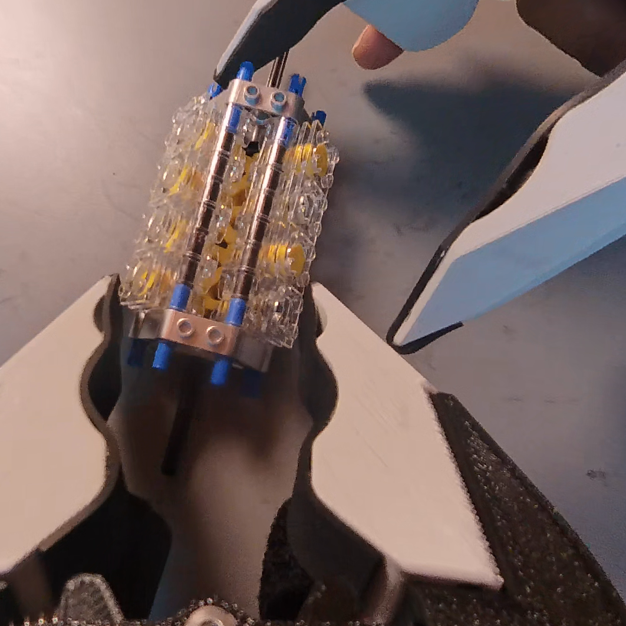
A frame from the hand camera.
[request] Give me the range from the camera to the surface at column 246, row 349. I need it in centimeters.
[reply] 12.7 centimeters
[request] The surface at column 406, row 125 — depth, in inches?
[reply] 7.2 inches
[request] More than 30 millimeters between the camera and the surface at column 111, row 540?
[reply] yes
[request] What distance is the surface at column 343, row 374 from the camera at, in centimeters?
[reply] 10.0 centimeters
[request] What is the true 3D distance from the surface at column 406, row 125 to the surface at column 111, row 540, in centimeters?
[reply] 16.7 centimeters
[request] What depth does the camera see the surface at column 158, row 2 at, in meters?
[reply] 0.175 meters
